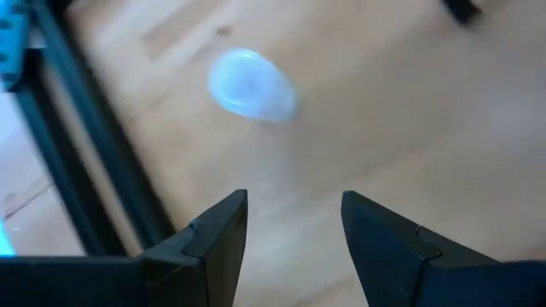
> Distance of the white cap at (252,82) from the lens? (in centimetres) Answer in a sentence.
The white cap at (252,82) appears at a camera distance of 20.2 centimetres.
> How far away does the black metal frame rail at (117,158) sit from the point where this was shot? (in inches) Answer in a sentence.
The depth of the black metal frame rail at (117,158) is 8.8 inches.
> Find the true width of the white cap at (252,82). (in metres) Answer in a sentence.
To grasp the white cap at (252,82), the gripper must open about 0.045 metres.
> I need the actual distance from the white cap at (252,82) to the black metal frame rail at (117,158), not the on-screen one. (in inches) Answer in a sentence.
The estimated distance from the black metal frame rail at (117,158) to the white cap at (252,82) is 5.0 inches.
